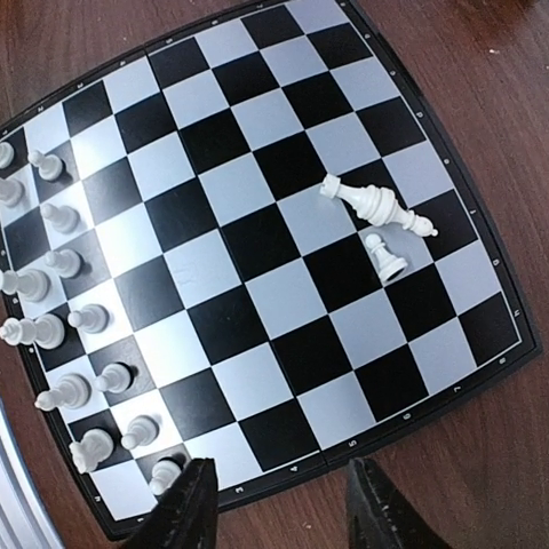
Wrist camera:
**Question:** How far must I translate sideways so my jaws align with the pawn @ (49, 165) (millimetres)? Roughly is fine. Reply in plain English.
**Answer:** Best guess: 135 millimetres to the left.

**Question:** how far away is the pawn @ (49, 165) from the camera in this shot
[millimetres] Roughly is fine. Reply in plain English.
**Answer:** 197 millimetres, roughly.

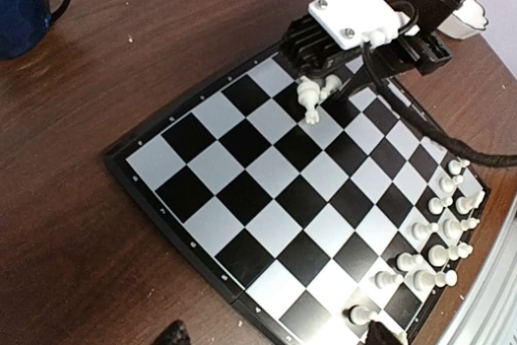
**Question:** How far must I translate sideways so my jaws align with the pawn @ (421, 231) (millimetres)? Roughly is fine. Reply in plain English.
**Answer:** Best guess: 127 millimetres to the right.

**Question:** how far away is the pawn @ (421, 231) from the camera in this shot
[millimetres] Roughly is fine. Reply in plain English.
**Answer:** 271 millimetres, roughly.

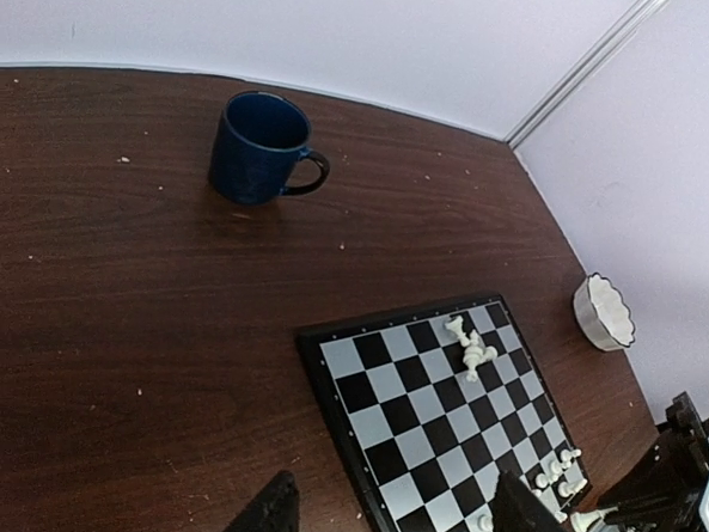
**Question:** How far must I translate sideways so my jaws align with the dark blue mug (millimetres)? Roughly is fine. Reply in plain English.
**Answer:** Best guess: 141 millimetres to the left.

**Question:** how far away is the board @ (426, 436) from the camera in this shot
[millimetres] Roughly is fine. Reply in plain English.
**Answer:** 341 millimetres, roughly.

